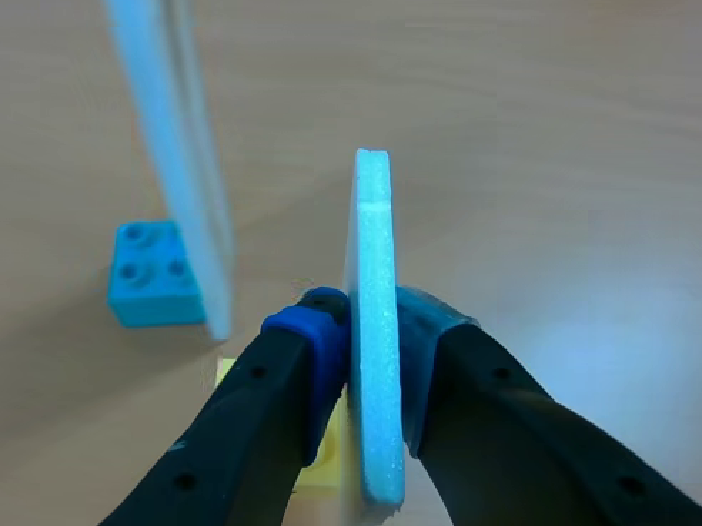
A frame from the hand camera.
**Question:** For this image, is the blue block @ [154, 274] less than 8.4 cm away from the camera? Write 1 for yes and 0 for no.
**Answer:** 0

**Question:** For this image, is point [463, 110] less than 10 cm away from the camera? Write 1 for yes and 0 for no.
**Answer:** 0

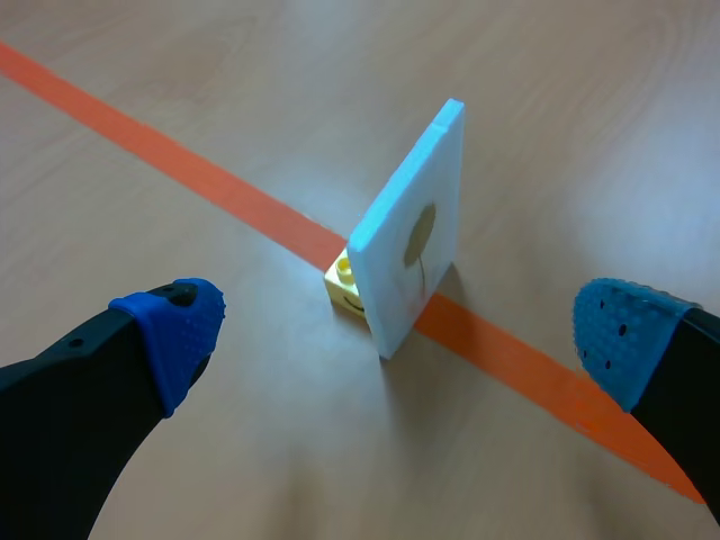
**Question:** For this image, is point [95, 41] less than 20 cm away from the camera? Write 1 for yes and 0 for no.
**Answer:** 0

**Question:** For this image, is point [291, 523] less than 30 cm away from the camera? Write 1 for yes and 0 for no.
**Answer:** 1

